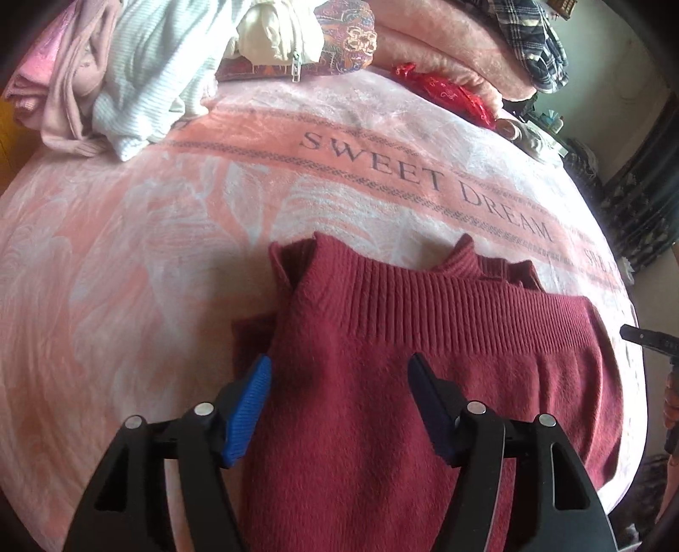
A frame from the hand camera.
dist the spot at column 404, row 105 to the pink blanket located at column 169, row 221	0.481 m
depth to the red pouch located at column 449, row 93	0.470 m
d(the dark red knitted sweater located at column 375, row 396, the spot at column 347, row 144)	0.291 m
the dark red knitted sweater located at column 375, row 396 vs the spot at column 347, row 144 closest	the dark red knitted sweater located at column 375, row 396
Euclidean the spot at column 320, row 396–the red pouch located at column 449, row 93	0.702 m
